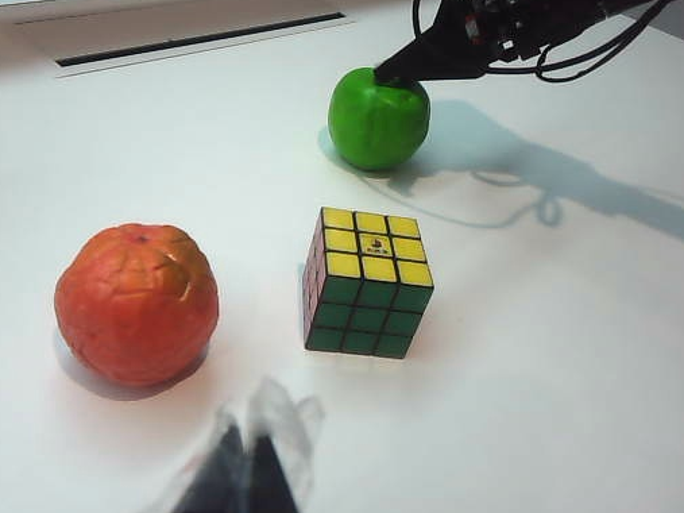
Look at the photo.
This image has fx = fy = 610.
- cube position in the image: (363, 282)
